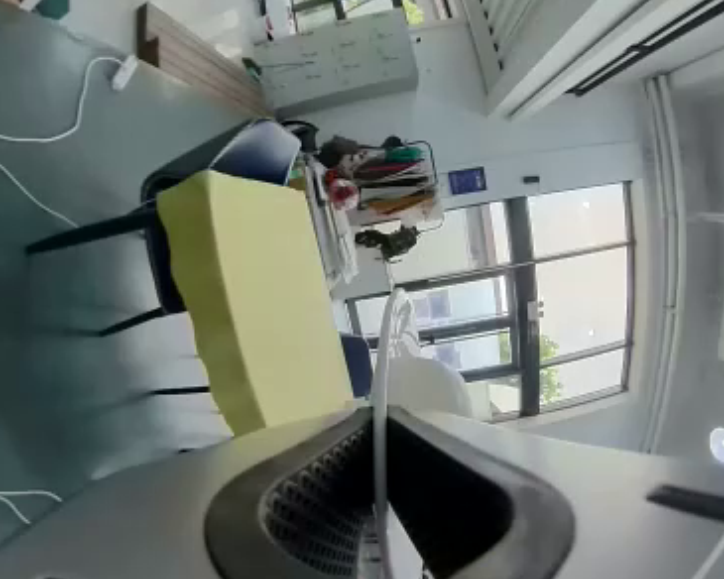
From where the camera stands, is pixel (250, 242) or pixel (506, 357) closer?
=> pixel (250, 242)
Pixel (425, 322) from pixel (310, 361), distance? Answer in cm.
=> 343.6
So how far is pixel (149, 429) from pixel (506, 357)? Answer in cm.
=> 431.4
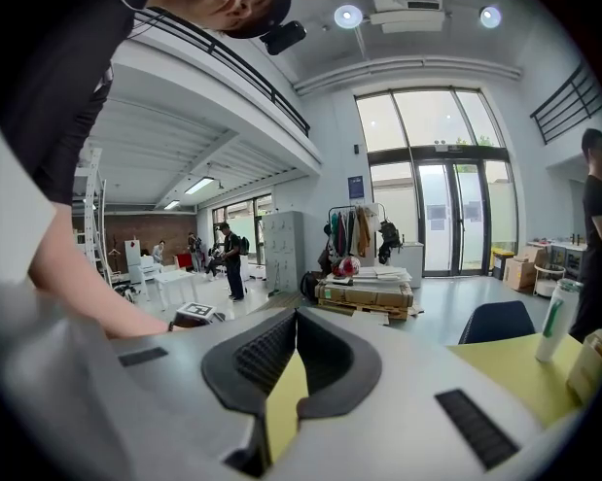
From where the camera stands, is pixel (244, 196) or pixel (254, 171) closer?
=> pixel (254, 171)
Pixel (244, 196) from pixel (169, 291), distance? Answer in cm.
=> 347.3
So how far is pixel (289, 293) from pixel (418, 173)? Answer in cm.
=> 356.1
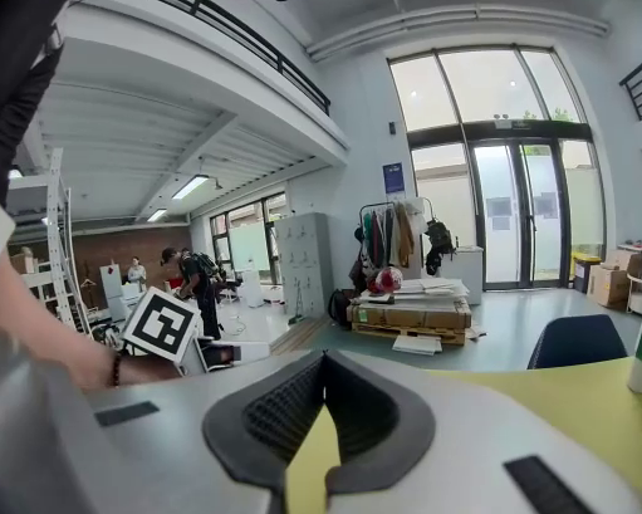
From where the camera stands, is pixel (359, 300) or pixel (454, 199) closer?
=> pixel (359, 300)
Pixel (359, 300) from pixel (238, 213), distance? Answer in cm.
=> 429.8
So how far is pixel (474, 112) from pixel (351, 336)? Answer in cm.
=> 377.6
